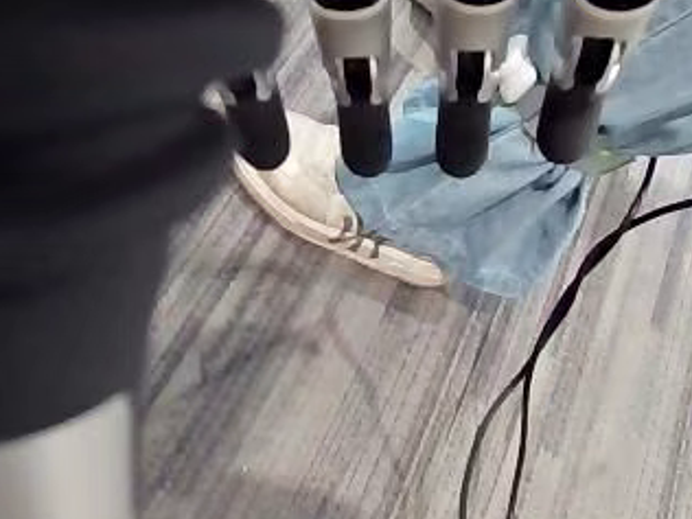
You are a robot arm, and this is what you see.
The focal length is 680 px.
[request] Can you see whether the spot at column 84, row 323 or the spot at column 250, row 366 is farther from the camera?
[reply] The spot at column 250, row 366.
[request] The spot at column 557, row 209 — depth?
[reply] 586 mm.
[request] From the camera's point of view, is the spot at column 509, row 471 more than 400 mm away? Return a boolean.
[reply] True
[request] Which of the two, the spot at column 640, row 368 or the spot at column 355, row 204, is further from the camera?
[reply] The spot at column 640, row 368.
